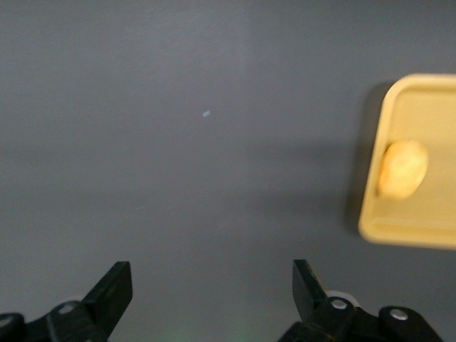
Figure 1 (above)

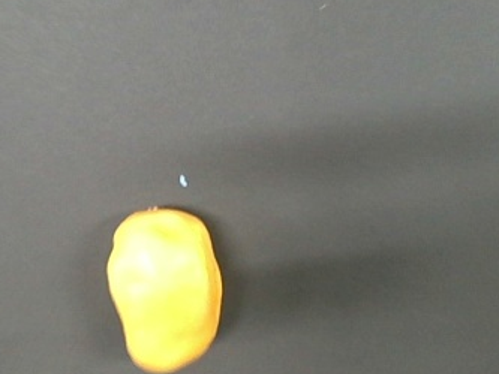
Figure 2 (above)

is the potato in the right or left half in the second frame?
left
